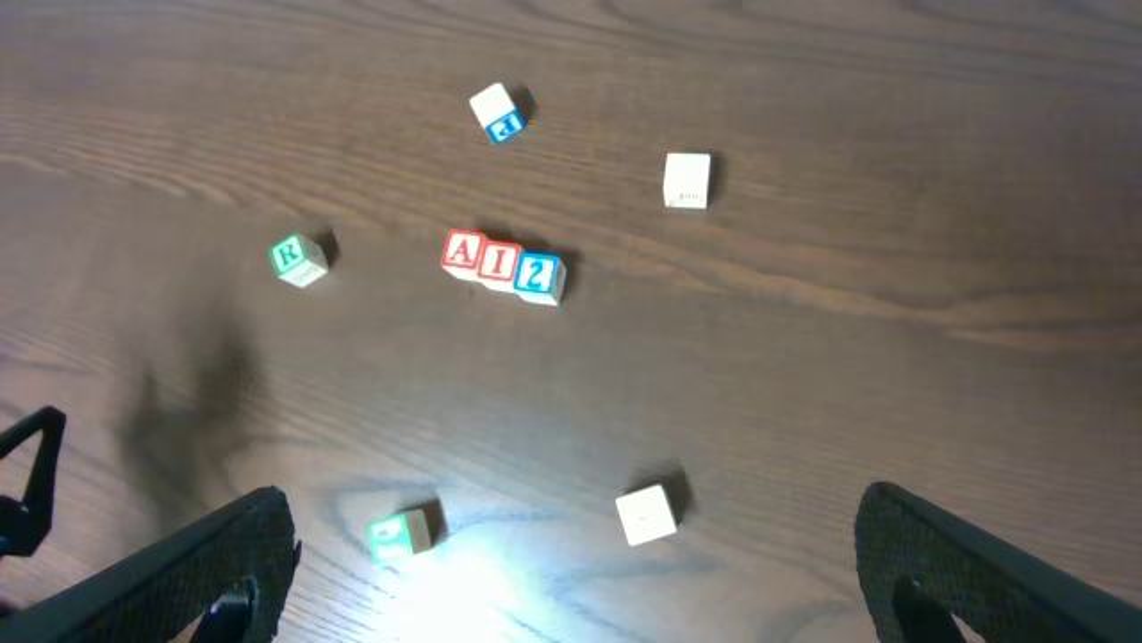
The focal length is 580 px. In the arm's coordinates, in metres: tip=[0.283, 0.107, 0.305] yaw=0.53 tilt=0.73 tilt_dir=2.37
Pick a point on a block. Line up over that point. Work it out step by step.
Block: pixel (645, 506)
Where the gripper would land: (672, 494)
Offset right in the image ≈ -0.016 m
Offset up in the image ≈ -0.007 m
Image right, in the arm's axes = (cos(yaw), sin(yaw)) = (cos(0.53), sin(0.53)) = (0.863, 0.506)
Image up, in the arm's axes = (-sin(yaw), cos(yaw)) = (-0.506, 0.863)
Move = offset right × image right + offset up × image up = -0.016 × (0.863, 0.506) + (-0.007) × (-0.506, 0.863) = (-0.010, -0.014) m
Goal = tip + move = (0.283, 0.107) + (-0.010, -0.014) = (0.273, 0.093) m
Length of the move = √((-0.010)² + (-0.014)²) = 0.017 m
Lined up before the move (within 0.02 m)? 0.017 < 0.02, so yes
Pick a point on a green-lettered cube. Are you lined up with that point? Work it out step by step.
Green-lettered cube: pixel (398, 534)
Where the gripper would land: (672, 494)
Offset right in the image ≈ -0.184 m
Offset up in the image ≈ -0.029 m
Image right, in the arm's axes = (cos(yaw), sin(yaw)) = (cos(0.53), sin(0.53)) = (0.863, 0.506)
Image up, in the arm's axes = (-sin(yaw), cos(yaw)) = (-0.506, 0.863)
Move = offset right × image right + offset up × image up = -0.184 × (0.863, 0.506) + (-0.029) × (-0.506, 0.863) = (-0.144, -0.118) m
Goal = tip + move = (0.283, 0.107) + (-0.144, -0.118) = (0.139, -0.011) m
Length of the move = √((-0.144)² + (-0.118)²) = 0.186 m
Lined up (within 0.02 m)? 0.186 ≥ 0.02, so no
